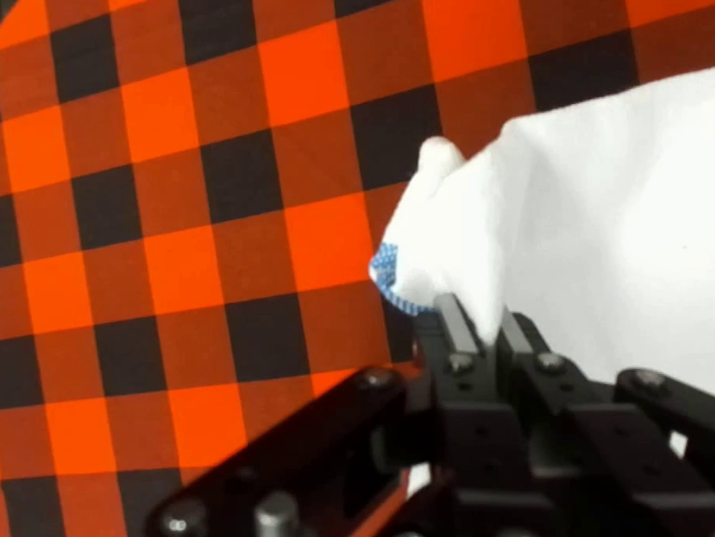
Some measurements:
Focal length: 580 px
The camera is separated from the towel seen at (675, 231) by 19.2 cm.
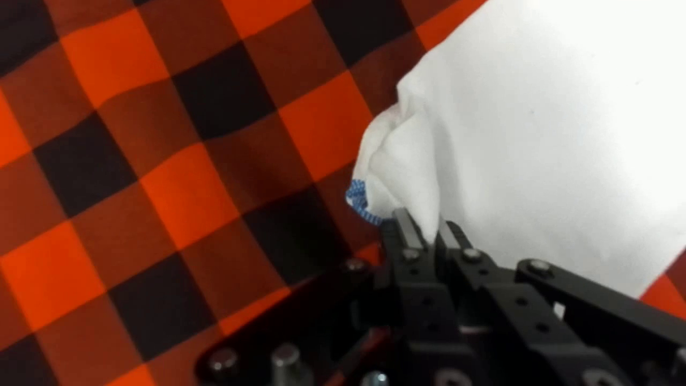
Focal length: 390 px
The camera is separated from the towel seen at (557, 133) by 19.0 cm.
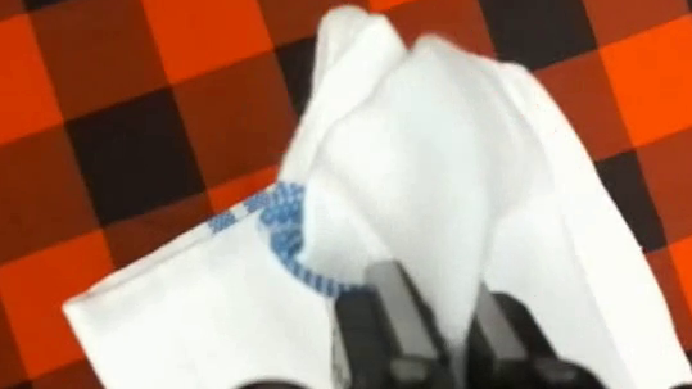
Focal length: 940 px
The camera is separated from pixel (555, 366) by 13.4 cm.
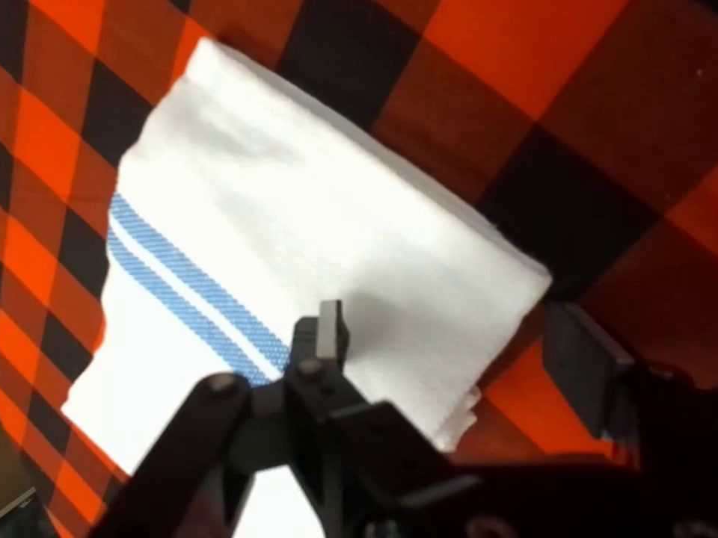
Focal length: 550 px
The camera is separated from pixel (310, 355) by 13.7 cm.
